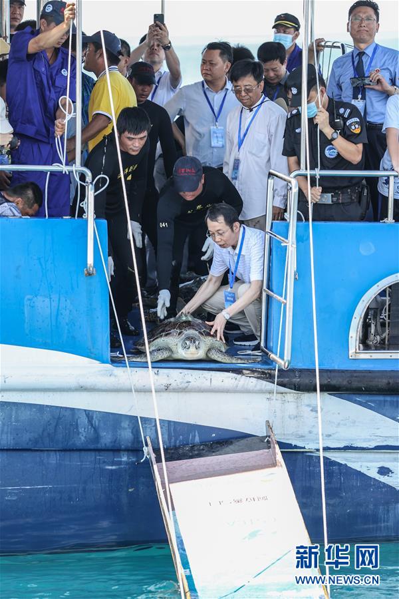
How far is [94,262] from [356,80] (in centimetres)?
338

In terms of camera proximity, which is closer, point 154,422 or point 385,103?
point 154,422

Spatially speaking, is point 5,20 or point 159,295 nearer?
point 159,295

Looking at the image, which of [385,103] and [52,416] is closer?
[52,416]

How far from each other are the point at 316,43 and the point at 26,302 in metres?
4.23

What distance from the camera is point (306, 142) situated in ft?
29.0

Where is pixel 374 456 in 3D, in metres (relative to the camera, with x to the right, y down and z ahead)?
(0.97, 0.86, 9.05)

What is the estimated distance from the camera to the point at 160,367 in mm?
8906

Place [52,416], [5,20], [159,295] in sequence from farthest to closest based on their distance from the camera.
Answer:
[5,20]
[159,295]
[52,416]

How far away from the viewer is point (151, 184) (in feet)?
39.3

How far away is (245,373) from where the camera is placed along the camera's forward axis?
8828 mm

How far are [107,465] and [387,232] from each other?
6.57ft

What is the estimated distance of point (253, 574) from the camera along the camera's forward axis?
7863 millimetres

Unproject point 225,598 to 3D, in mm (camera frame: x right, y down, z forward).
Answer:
(124, 1403, 7711)

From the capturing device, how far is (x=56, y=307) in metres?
8.79

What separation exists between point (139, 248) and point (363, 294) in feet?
9.79

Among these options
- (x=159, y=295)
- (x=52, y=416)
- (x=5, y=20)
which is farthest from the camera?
(x=5, y=20)

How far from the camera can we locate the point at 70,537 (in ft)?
30.0

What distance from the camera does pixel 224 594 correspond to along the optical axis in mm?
7727

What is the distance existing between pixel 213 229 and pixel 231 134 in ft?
6.14

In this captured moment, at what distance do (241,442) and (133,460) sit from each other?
1.98ft

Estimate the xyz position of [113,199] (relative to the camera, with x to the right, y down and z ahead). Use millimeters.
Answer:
(-548, -633, 10437)

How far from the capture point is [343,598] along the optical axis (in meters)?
8.50
